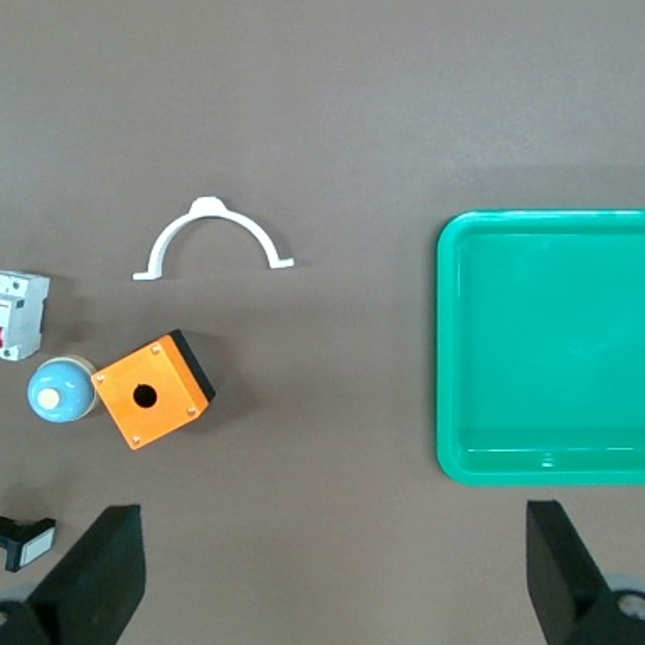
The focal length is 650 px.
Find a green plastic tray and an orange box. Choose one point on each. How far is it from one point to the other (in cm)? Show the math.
Green plastic tray: at (615, 341), depth ≈ 63.6 cm
Orange box: at (155, 391), depth ≈ 57.8 cm
Difference in the image plane ≈ 43.1 cm
Depth difference = 63.6 - 57.8 = 5.8 cm
Total distance = √(difference in the image plane² + depth difference²) = √(43.1² + 5.8²) = 43.5 cm
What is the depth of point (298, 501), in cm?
65.7
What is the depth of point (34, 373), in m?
0.644
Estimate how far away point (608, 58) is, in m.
0.606
